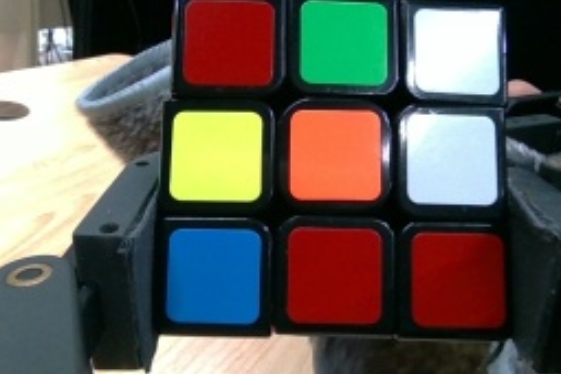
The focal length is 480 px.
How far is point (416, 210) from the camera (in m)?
0.083
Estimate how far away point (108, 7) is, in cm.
144.1
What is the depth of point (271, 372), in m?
0.248
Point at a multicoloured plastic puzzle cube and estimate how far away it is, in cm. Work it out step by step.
Position in the image: (333, 203)
Edges: (164, 163), (503, 167)
Apparent span = sqrt((503 - 164)^2 + (167 - 163)^2) = 339 px
Physical span ≈ 6.0 cm
Distance from the camera = focal length * physical span / apparent span = 480 * 6.0 / 339 = 8.5 cm
